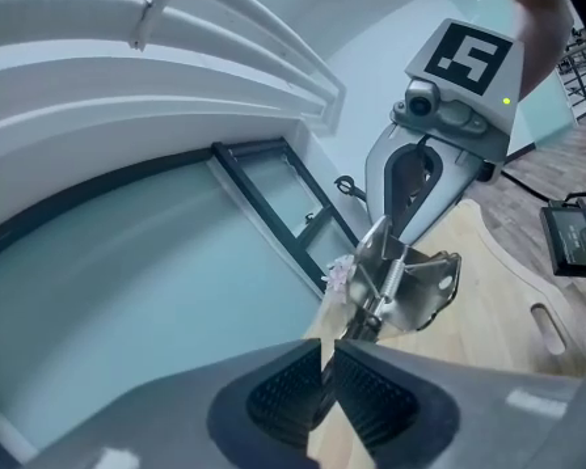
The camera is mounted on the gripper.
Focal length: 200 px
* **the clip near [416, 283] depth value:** 0.10 metres.
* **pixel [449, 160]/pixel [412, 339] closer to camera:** Pixel [449, 160].
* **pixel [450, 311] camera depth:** 0.35 metres.
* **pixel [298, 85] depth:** 1.53 metres.
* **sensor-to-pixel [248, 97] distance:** 1.28 metres.
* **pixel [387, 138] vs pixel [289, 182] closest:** Pixel [387, 138].
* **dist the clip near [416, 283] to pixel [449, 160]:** 0.10 metres.
